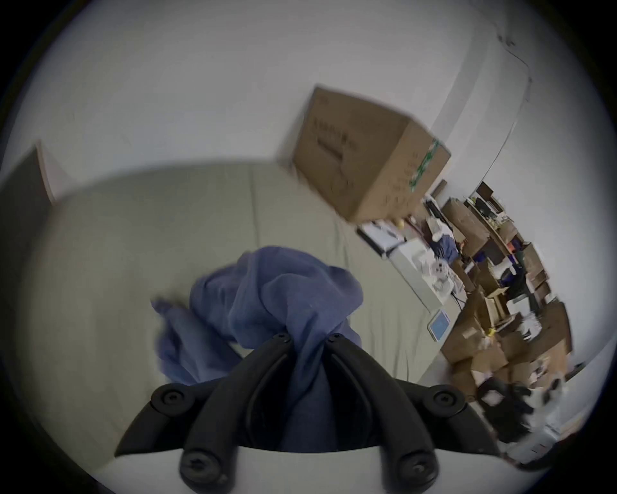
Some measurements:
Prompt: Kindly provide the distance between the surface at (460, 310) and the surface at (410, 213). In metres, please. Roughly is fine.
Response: 0.62 m

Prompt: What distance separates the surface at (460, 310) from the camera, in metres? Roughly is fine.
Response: 0.62 m

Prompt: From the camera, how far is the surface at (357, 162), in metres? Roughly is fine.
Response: 0.64 m

